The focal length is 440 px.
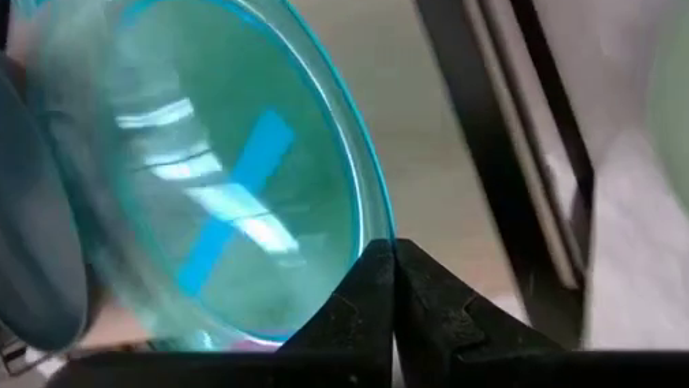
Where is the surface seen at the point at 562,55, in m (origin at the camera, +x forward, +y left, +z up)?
(0.244, -0.124, 0.079)

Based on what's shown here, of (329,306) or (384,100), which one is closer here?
(329,306)

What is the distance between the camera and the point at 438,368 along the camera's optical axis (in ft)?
0.220

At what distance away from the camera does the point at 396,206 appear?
16.1 cm

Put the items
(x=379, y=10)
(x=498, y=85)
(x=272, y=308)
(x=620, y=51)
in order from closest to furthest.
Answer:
1. (x=498, y=85)
2. (x=379, y=10)
3. (x=272, y=308)
4. (x=620, y=51)

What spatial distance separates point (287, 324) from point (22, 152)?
0.702 feet

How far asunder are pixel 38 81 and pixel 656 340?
38.3 centimetres

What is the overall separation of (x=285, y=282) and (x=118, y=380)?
137 millimetres

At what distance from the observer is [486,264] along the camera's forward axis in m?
0.147

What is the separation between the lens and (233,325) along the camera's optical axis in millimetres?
189

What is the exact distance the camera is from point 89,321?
286 mm

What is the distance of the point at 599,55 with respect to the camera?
23.5 centimetres

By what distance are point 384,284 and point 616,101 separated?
0.224m

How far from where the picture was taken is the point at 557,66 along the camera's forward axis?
247 mm

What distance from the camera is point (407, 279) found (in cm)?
8.2

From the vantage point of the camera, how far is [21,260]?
316 millimetres

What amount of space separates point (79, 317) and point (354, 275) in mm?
268

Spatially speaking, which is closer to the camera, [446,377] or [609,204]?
[446,377]

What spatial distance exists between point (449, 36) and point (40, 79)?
0.235 m

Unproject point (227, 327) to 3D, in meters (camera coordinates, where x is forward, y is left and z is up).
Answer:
(0.191, 0.050, -0.057)

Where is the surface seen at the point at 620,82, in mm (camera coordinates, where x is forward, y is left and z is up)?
(233, -150, 61)

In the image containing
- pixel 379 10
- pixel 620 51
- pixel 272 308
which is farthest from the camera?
pixel 620 51

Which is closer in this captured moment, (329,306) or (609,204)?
(329,306)
